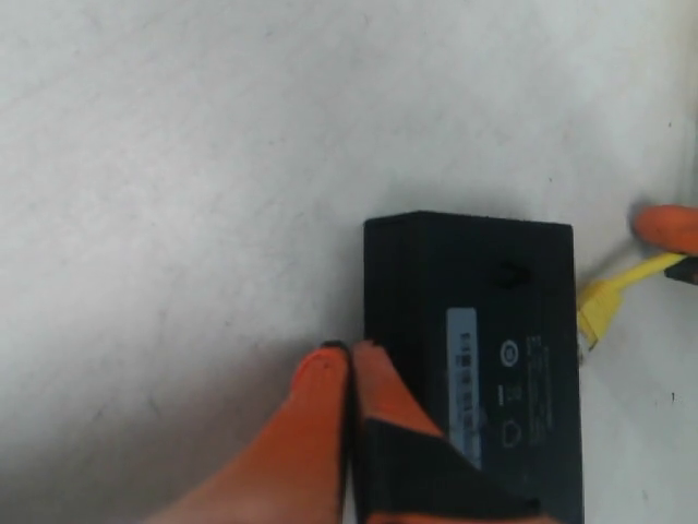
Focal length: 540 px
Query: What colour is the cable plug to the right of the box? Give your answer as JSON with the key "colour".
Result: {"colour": "yellow"}
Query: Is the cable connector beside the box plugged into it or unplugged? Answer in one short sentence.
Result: The connector looks unplugged, lying beside the box.
Query: Compute the depth of the spot at (317, 164) in camera coordinates.
Result: about 5in
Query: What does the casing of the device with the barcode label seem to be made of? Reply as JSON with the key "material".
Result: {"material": "plastic"}
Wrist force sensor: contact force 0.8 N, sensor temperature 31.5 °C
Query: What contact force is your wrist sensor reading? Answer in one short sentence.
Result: My wrist sensor reads a contact force of 0.8 N.
Query: distance from camera to the spot at (224, 194)?
Result: about 4in
Query: Would you say the black network box at (481, 329) sits under 6in away from the camera? Return a boolean.
Result: true
